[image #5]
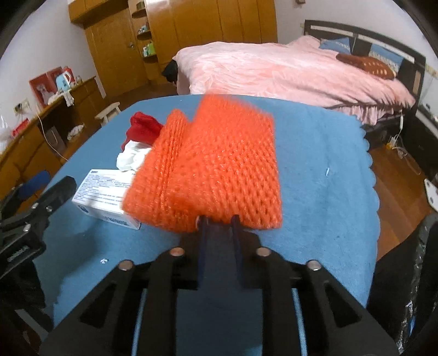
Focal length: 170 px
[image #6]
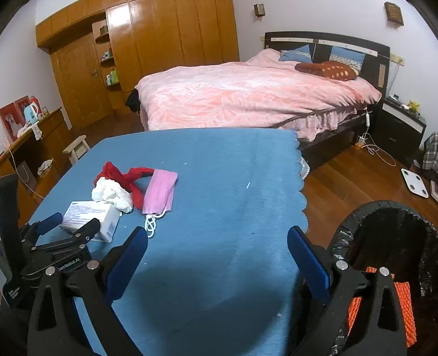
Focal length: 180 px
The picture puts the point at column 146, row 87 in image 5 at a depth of 101.5 inches.
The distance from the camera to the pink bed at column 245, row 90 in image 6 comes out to 25.3 inches.
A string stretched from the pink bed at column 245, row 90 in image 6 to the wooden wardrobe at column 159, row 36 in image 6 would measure 104.2 inches.
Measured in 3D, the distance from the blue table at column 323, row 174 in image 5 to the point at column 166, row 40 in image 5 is 118.5 inches.
